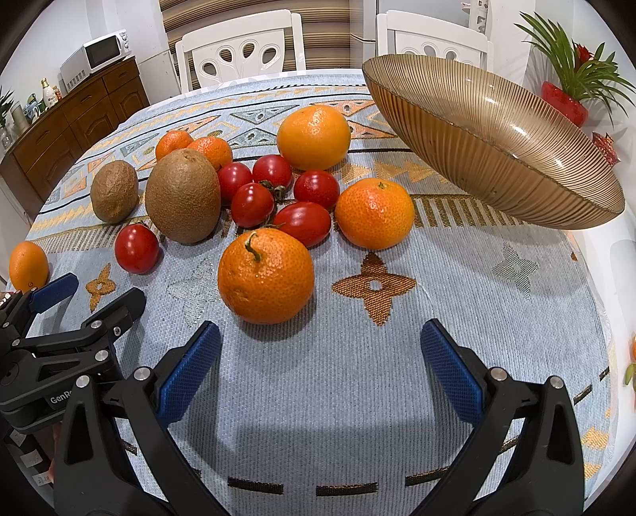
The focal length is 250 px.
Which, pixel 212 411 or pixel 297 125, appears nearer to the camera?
pixel 212 411

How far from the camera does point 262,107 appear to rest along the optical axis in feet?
0.867

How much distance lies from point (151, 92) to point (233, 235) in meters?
2.089

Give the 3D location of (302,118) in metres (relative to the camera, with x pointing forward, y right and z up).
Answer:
(0.154, -0.011, 0.096)

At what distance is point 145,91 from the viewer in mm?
1161

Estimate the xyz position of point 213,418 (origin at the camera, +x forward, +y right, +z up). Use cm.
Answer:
(9.1, -5.0, -7.9)

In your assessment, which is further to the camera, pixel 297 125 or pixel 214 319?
pixel 297 125

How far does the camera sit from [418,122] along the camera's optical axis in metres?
0.110

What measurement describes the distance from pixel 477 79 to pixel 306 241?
1.037ft

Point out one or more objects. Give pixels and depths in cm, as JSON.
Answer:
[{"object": "stemmed mandarin", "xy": [265, 275], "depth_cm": 9.6}, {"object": "amber ribbed bowl", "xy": [496, 158], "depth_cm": 8.4}, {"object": "large orange", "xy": [313, 137], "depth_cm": 15.4}]

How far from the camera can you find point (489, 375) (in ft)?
0.195

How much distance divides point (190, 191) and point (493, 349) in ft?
0.617

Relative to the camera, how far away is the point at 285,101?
10.58 inches

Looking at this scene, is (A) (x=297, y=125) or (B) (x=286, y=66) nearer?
(A) (x=297, y=125)

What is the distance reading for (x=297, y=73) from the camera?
1.354 ft

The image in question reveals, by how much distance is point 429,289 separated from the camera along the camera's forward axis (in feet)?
0.409

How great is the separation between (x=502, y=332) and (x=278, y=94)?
1.177ft

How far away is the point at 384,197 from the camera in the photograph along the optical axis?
0.122 metres
